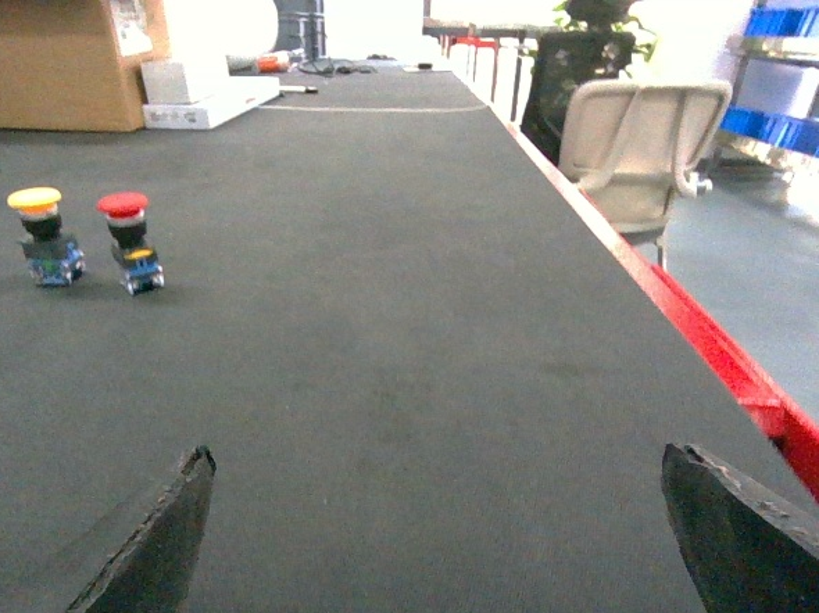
Measured along the approach axis, the fingertips are short of the red edge strip by 0.23 m.
With respect to the fingers, the red edge strip is located on the right.
